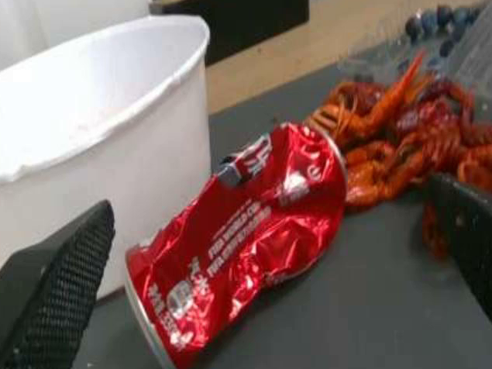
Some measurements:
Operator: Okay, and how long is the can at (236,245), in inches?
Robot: 5
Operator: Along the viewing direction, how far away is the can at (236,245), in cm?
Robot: 19
